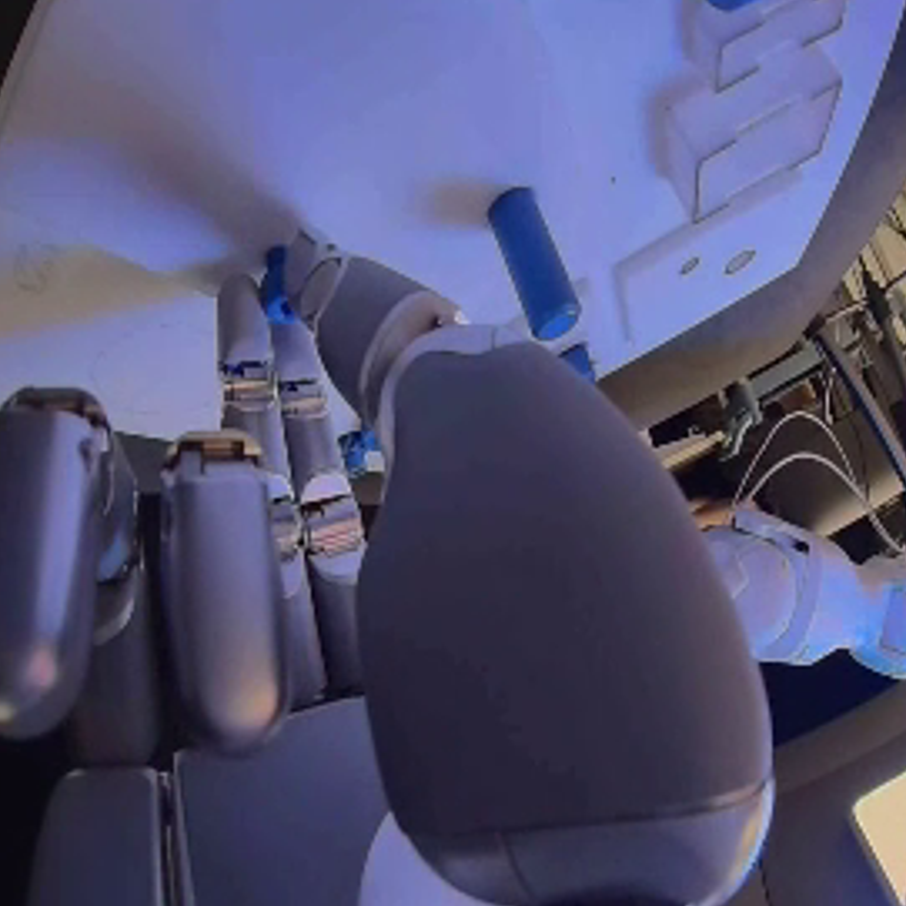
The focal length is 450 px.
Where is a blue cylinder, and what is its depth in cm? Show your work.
Location: (549, 305)
Edge pixels: (505, 192), (561, 331)
Span in the image = √((561 - 505)² + (331 - 192)²) = 150 px
True span ≈ 4.0 cm
Depth = focal length × true span / span in the image = 450 × 4.0 / 150 = 12.0 cm
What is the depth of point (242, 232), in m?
0.13
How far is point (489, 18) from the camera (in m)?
0.09
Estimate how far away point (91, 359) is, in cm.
15.3
